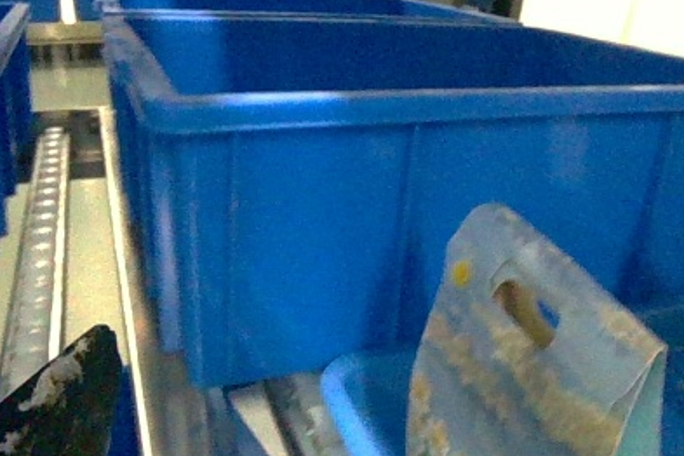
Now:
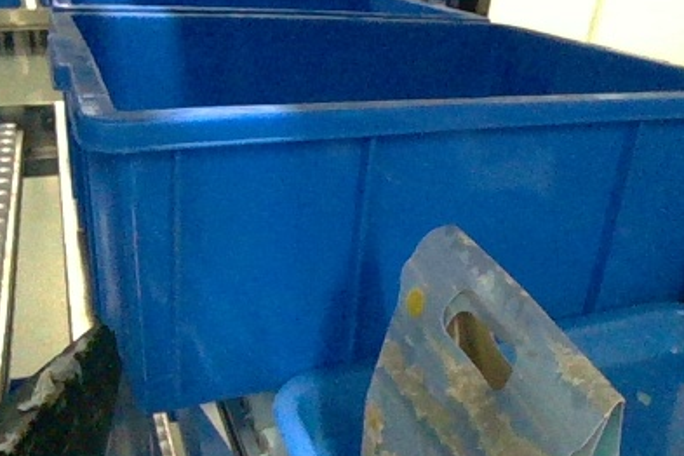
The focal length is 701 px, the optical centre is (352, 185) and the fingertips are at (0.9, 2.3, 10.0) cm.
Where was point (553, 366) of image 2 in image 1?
[596, 322]
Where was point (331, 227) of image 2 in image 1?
[377, 210]
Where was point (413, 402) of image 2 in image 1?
[459, 370]
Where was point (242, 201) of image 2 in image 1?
[294, 183]
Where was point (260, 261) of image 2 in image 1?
[310, 243]
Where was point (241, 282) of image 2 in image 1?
[292, 263]
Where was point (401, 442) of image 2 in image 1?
[447, 409]
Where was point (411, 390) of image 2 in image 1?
[457, 358]
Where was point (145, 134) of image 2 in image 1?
[205, 117]
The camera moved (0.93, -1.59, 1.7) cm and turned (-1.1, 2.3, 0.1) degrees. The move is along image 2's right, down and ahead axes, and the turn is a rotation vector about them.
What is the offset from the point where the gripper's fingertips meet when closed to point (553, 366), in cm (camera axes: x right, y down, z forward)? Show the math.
In image 1: (596, 322)
Lens distortion: small
Corrected for the turn = (596, 322) rotated by (1.1, -2.3, -0.1) degrees = (564, 306)
Shift in y = 306 - 366 = -60 px
Pixels from centre = 306 - 185 = 121 px
Depth = (focal length * move down - pixels from centre * move ahead) / shift = (701 * (-1.59) - 121 * 1.7) / (-60) = (-1114.59 - 205.7) / (-60) = -1320.29 / (-60) = 22.0 cm
Right of the camera = (x - centre x) * depth / focal length = (553 - 352) * 22.0 / 701 = 6.3 cm
Down from the camera = (y - centre y) * depth / focal length = (366 - 185) * 22.0 / 701 = 5.7 cm
Offset = (right, down, depth) - fingertips = (6.3, 5.7, 22.0) - (0.9, 2.3, 10.0) = (5.4, 3.4, 12.0) cm
If I closed now, would that point be between the fingertips? no
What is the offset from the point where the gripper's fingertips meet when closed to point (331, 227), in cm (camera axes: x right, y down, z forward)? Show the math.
In image 1: (377, 210)
Lens distortion: small
Corrected for the turn = (377, 210) rotated by (1.1, -2.3, -0.1) degrees = (349, 196)
Shift in y = 196 - 227 = -31 px
Pixels from centre = 196 - 185 = 11 px
Depth = (focal length * move down - pixels from centre * move ahead) / shift = (701 * (-1.59) - 11 * 1.7) / (-31) = (-1114.59 - 18.7) / (-31) = -1133.29 / (-31) = 36.6 cm
Right of the camera = (x - centre x) * depth / focal length = (331 - 352) * 36.6 / 701 = -1.1 cm
Down from the camera = (y - centre y) * depth / focal length = (227 - 185) * 36.6 / 701 = 2.2 cm
Offset = (right, down, depth) - fingertips = (-1.1, 2.2, 36.6) - (0.9, 2.3, 10.0) = (-2.0, -0.1, 26.6) cm
If I closed now, would that point be between the fingertips? no
